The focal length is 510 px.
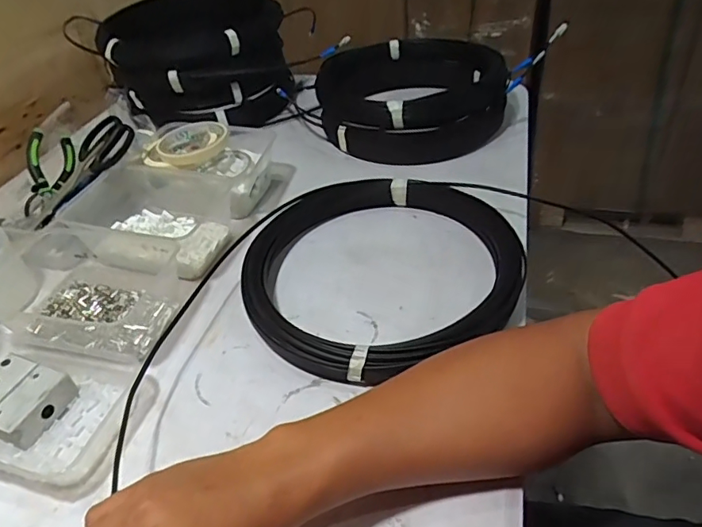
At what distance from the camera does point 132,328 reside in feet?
1.681

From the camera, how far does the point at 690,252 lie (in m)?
1.589

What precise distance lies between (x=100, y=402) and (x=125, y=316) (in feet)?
0.315

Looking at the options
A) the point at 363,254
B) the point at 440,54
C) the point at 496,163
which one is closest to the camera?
the point at 363,254

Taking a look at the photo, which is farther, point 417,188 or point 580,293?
point 580,293

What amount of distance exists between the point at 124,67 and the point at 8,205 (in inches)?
10.16

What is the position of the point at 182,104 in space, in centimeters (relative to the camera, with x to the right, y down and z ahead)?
(-26.0, -24.5, 79.0)

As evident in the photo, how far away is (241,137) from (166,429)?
1.365 ft

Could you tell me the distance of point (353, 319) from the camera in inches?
20.01

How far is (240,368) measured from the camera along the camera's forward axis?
47.7 cm

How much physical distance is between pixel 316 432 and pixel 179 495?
0.090 m

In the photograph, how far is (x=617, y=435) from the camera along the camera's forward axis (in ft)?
1.183

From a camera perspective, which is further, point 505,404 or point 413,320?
point 413,320

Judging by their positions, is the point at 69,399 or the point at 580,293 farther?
the point at 580,293

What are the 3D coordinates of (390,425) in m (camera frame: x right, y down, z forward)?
(0.026, 0.105, 0.336)

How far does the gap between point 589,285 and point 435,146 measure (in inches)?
39.57

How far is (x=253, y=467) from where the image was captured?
0.313m

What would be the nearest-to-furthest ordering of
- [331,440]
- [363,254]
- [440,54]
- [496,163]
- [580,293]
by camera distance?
[331,440] < [363,254] < [496,163] < [440,54] < [580,293]

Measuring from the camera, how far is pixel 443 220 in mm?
611

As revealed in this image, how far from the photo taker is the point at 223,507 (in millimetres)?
287

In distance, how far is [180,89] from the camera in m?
0.754

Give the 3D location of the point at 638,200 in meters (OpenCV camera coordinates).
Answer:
(0.846, -0.185, 1.510)

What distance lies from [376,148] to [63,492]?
52.7 cm
